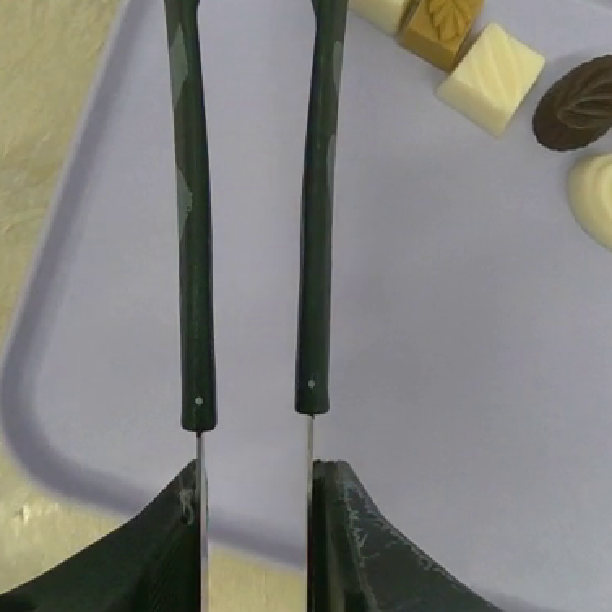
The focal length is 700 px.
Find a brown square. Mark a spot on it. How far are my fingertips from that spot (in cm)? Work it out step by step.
Where the fingertips would meet: pixel (275, 477), depth ≈ 14.8 cm
Brown square: pixel (447, 7), depth ≈ 22.1 cm
Ahead = object depth - fingertip depth = 22.1 - 14.8 = 7.3 cm
Right of the fingertips ≈ 5.1 cm
Down from the fingertips ≈ -13.7 cm
Distance = √(ahead² + right² + down²) = √(7.3² + 5.1² + (-13.7)²) = 16.3 cm
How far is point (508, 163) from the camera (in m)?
0.238
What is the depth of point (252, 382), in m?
0.229
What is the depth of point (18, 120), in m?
0.227
